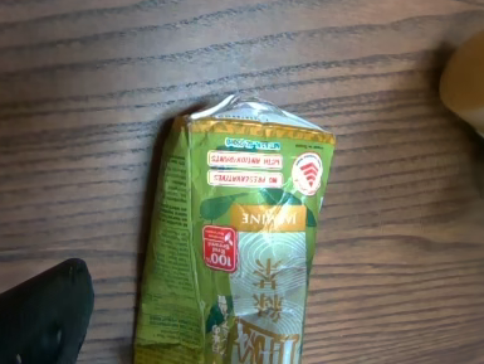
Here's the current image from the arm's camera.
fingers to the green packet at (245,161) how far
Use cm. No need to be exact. Around 5 centimetres.
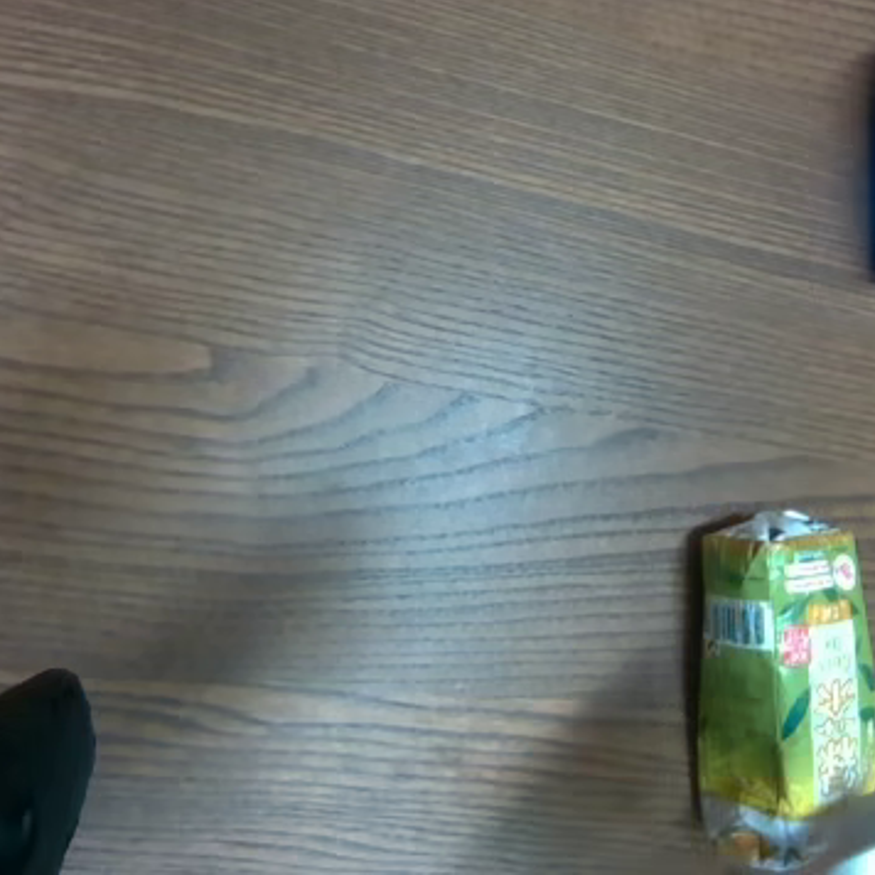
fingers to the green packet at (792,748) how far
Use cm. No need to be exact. Around 26 centimetres.
